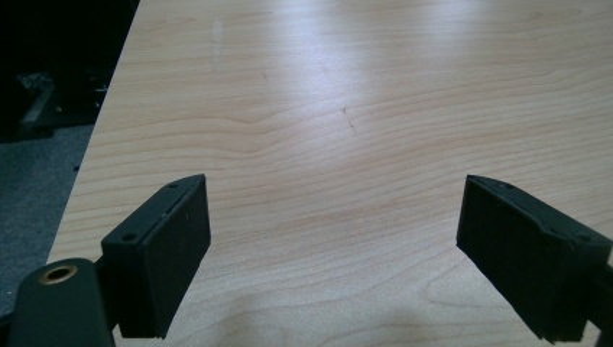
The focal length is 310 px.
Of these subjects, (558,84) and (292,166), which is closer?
(292,166)

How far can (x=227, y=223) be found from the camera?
0.142 m

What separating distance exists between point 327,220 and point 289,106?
0.087 meters

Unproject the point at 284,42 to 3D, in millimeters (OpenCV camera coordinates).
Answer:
(-18, -107, 256)

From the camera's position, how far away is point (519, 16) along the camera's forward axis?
0.962ft

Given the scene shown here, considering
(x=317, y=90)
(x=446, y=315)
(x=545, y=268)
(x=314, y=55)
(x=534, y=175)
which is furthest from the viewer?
(x=314, y=55)

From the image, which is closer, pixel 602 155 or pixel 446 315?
pixel 446 315

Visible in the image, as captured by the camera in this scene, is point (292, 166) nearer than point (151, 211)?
No

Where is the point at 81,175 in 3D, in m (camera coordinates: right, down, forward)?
(-0.116, 0.001, 0.160)

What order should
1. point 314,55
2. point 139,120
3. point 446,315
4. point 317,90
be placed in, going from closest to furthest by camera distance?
point 446,315 → point 139,120 → point 317,90 → point 314,55

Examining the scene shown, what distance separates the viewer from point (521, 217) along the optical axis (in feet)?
0.239

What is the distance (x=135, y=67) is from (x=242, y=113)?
0.103 m

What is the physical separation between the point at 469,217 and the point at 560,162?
0.384 feet

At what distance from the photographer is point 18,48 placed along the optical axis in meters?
1.180

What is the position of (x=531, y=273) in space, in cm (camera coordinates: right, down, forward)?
(5.0, 2.3, 7.0)

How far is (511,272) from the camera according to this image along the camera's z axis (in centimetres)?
7.6

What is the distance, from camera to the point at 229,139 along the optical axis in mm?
179

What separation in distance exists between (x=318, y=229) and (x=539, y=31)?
0.923ft

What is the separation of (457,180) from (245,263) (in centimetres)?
11.2

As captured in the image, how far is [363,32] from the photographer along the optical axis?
0.268 m

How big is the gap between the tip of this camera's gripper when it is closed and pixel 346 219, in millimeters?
34

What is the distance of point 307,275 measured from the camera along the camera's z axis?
0.413ft

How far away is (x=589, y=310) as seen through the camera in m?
0.063

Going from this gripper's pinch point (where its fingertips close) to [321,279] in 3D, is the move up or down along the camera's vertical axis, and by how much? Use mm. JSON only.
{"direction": "down", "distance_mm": 35}

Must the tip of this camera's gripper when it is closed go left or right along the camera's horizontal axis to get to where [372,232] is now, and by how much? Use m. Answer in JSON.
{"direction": "right", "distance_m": 0.019}

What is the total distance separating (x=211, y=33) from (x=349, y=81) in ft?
0.433

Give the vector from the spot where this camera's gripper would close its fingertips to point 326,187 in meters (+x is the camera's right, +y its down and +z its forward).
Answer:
(0.000, -0.001, 0.042)
